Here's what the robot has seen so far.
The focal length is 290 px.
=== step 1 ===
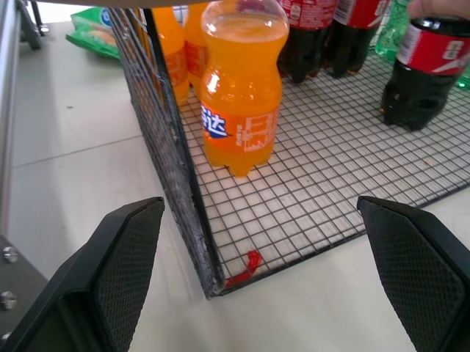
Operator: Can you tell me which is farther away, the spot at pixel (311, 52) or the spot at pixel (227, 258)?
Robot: The spot at pixel (311, 52).
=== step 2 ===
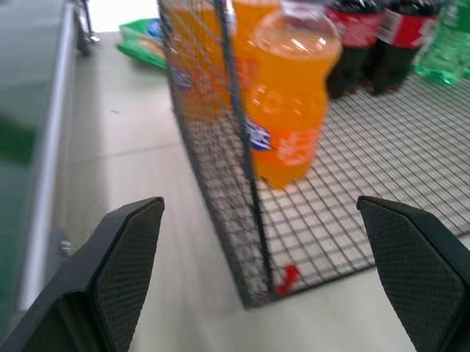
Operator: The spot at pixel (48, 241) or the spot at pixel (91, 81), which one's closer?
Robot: The spot at pixel (48, 241).
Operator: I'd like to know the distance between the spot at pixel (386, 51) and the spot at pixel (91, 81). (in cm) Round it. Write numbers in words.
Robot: Thirty-seven centimetres.
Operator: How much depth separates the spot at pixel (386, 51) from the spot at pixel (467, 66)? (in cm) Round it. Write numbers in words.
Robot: Six centimetres.
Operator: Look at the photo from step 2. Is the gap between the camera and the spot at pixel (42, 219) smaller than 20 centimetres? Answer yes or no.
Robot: Yes.
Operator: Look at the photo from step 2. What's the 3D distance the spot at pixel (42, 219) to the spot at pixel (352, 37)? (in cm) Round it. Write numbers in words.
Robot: Thirty-two centimetres.
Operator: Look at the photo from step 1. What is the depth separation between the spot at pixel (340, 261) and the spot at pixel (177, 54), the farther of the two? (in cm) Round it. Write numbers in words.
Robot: Seven centimetres.
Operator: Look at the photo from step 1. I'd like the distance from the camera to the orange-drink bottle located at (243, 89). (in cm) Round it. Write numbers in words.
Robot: Twenty centimetres.
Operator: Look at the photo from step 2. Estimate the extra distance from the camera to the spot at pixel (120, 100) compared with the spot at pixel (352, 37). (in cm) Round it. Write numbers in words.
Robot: Five centimetres.
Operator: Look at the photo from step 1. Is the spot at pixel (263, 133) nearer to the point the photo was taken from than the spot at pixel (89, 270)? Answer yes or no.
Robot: No.
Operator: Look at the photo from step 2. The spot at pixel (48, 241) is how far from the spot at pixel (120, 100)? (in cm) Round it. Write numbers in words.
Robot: Twenty-five centimetres.
